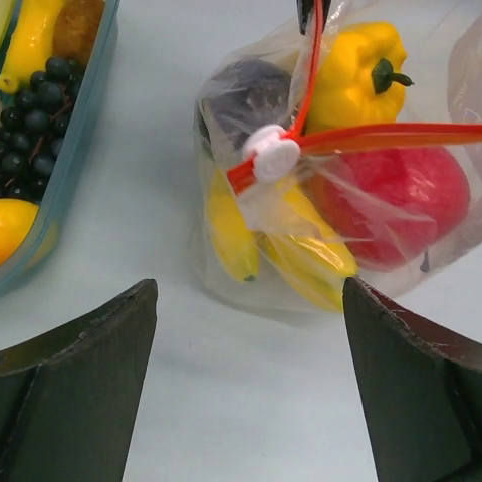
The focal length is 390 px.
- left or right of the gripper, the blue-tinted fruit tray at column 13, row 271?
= left
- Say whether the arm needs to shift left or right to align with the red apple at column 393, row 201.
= right
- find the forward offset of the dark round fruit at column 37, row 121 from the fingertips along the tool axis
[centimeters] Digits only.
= 19.1
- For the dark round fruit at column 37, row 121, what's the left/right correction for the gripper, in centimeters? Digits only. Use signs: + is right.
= -16.9
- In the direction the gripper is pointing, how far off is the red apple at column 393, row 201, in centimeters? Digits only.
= 6.2
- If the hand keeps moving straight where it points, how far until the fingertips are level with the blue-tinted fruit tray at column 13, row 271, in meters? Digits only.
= 0.056
